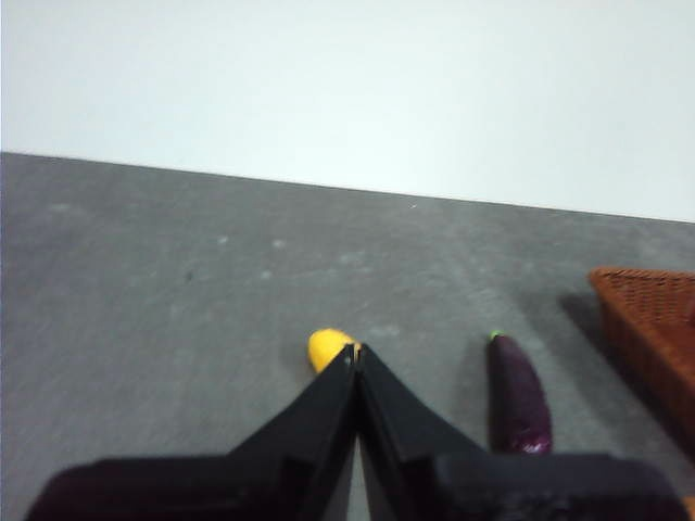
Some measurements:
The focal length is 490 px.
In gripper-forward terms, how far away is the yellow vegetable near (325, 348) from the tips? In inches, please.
9.3in
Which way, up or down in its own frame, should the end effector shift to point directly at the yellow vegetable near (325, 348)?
Down
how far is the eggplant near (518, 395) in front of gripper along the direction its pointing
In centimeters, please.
21.5cm
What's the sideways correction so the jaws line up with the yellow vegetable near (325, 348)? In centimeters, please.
Left by 2.5cm
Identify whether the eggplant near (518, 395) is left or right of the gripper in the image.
Right
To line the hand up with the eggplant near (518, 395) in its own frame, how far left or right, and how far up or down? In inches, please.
Right by 5.1in, down by 6.5in
